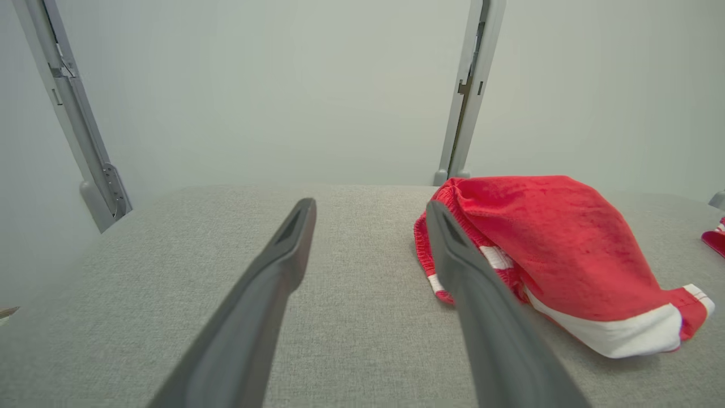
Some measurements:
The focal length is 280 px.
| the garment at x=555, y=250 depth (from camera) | 20.4 centimeters. |
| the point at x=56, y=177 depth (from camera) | 58.3 centimeters. |
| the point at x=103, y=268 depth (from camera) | 28.8 centimeters. |
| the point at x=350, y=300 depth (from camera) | 25.5 centimeters. |
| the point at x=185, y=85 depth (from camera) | 69.7 centimeters. |
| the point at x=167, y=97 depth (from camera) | 70.9 centimeters. |
